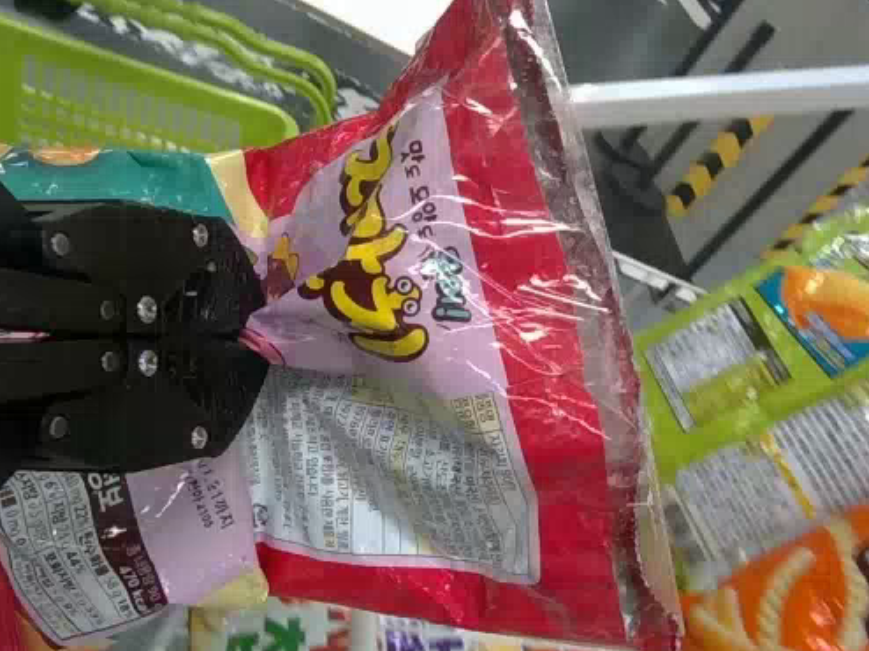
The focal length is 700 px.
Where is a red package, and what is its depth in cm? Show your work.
Position in the image: (451, 472)
Endpoints: (251, 342), (614, 281)
Apparent span = √((614 − 251)² + (342 − 281)²) = 368 px
Actual span ≈ 8.7 cm
Distance from the camera = focal length × actual span ÷ apparent span = 700 × 8.7 ÷ 368 = 16.5 cm
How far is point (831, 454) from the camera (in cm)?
35.3
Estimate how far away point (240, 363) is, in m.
0.165
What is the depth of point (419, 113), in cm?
15.7
